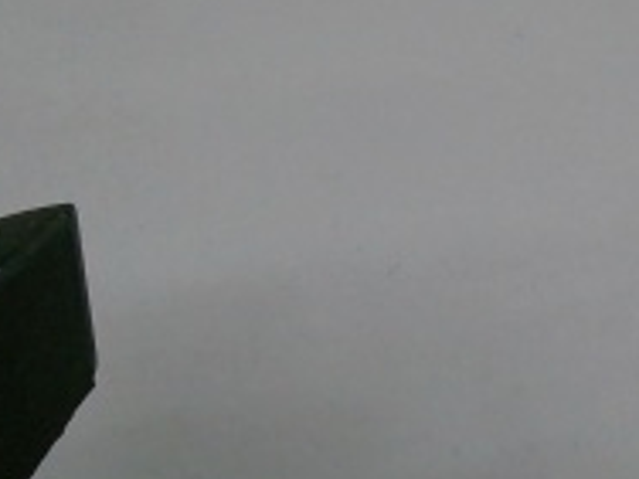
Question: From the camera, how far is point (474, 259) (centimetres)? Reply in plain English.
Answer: Judging by eye, point (474, 259) is 18.6 centimeters from the camera.

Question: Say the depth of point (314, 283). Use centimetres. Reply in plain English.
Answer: From the lens, point (314, 283) is about 17.7 centimeters away.

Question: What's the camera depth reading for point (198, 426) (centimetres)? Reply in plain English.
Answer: Point (198, 426) appears at a camera distance of 15.6 centimeters.

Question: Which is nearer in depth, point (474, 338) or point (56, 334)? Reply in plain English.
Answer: Of point (474, 338) and point (56, 334), nearest the camera position is point (56, 334).

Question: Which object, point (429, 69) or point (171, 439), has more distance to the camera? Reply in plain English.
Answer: For point (429, 69) versus point (171, 439), the deeper object is point (429, 69).

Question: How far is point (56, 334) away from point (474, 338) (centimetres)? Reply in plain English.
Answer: The distance separating point (56, 334) and point (474, 338) is roughly 11.0 centimeters.

